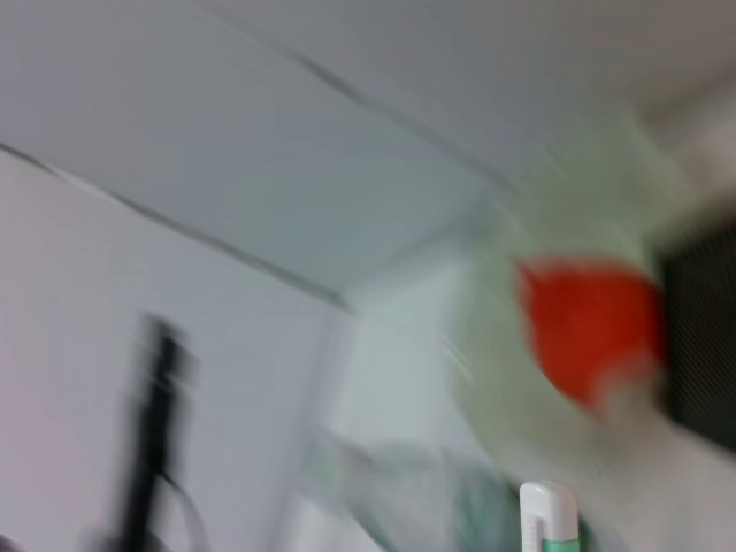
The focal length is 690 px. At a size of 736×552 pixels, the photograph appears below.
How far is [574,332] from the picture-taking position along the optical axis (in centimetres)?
38.5

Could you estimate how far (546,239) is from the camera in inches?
20.01

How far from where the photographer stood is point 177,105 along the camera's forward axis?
619mm

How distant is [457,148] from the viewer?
1.914ft

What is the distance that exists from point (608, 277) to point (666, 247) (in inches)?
1.88

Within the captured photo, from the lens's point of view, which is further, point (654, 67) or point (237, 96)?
point (237, 96)

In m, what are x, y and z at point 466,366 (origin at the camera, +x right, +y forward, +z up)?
(0.064, 0.491, -0.063)

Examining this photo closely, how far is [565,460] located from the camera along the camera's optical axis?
42.2 centimetres

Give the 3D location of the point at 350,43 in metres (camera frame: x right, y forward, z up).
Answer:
(-0.018, 0.499, 0.167)

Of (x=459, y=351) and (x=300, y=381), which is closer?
(x=459, y=351)

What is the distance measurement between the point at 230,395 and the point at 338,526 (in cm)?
25.9

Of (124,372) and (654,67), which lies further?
(124,372)

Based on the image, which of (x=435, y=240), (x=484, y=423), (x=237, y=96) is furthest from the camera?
(x=435, y=240)

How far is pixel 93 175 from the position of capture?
772 mm

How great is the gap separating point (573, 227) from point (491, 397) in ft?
0.43

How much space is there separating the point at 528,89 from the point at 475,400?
222 millimetres

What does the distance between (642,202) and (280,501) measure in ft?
1.92

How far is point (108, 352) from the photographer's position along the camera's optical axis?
79.3 centimetres

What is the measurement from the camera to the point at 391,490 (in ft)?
1.95

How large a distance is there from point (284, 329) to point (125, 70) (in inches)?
16.00

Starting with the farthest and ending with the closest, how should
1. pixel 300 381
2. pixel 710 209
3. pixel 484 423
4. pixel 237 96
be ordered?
pixel 300 381 > pixel 237 96 > pixel 484 423 > pixel 710 209

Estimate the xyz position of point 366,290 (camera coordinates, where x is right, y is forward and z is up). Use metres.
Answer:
(-0.011, 0.822, -0.015)

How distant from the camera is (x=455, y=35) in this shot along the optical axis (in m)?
0.47
